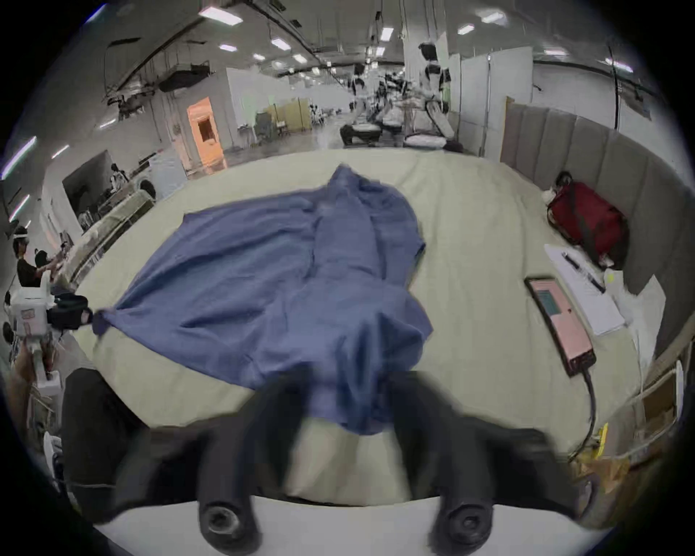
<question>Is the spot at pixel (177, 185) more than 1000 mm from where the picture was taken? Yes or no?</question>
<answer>yes</answer>
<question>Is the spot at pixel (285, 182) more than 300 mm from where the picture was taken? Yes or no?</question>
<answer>yes</answer>
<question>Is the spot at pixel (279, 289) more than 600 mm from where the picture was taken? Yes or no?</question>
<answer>no</answer>
